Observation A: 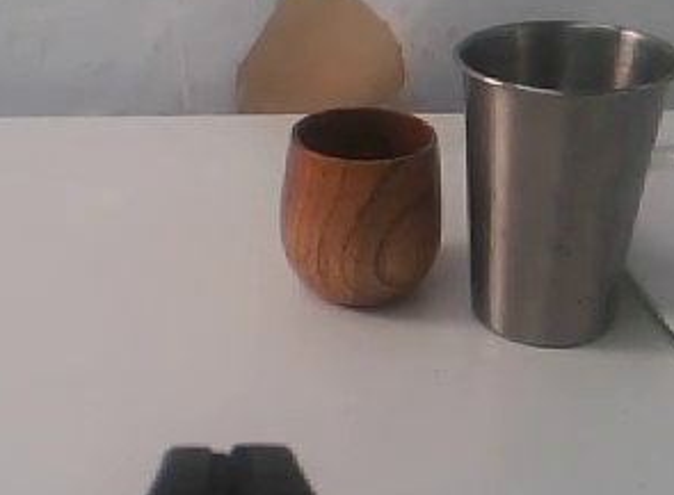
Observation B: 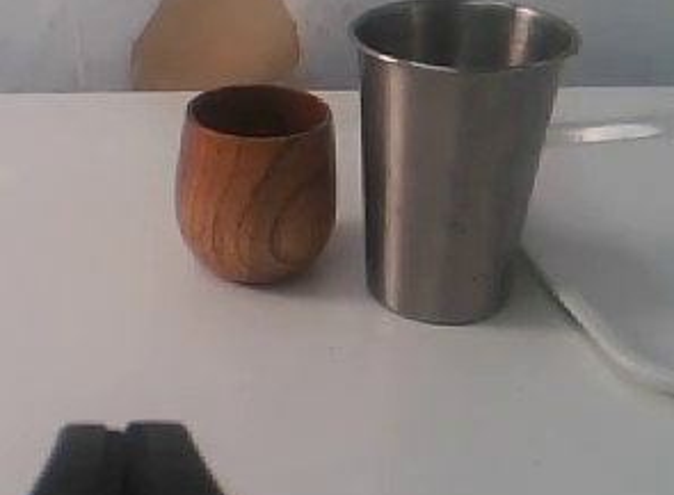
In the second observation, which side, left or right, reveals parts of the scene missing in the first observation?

right

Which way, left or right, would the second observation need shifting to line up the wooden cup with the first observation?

right

